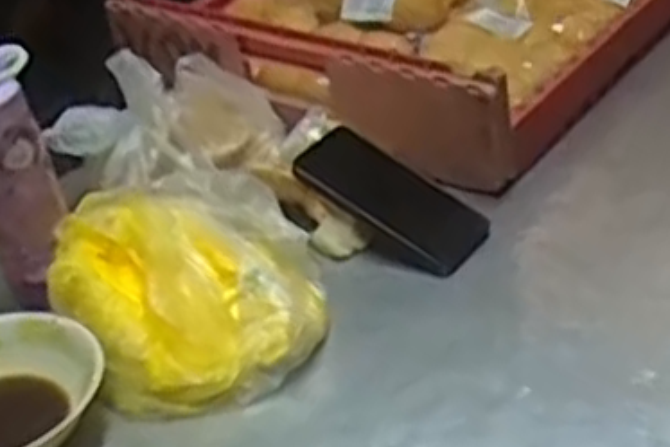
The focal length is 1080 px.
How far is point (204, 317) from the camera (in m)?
0.805
